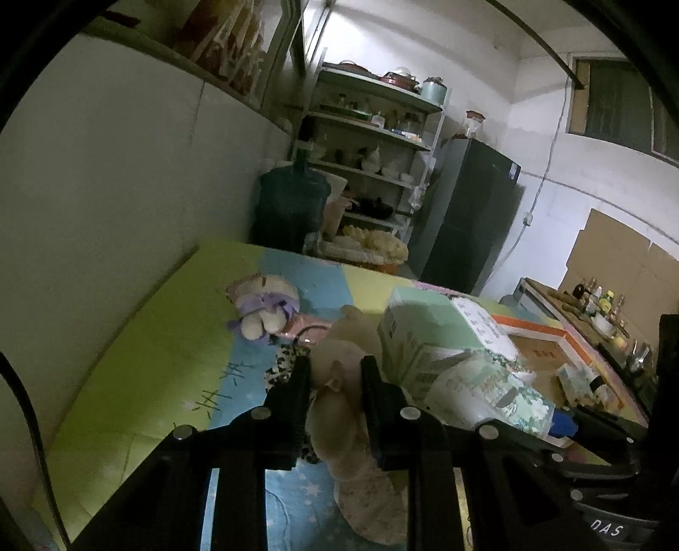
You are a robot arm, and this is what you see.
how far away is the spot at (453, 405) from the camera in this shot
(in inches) 5
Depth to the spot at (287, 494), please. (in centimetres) 12
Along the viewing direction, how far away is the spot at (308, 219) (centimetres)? 93
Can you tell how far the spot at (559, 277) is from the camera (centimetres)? 135
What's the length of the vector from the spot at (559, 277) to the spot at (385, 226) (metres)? 1.45
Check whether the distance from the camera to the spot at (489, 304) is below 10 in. no
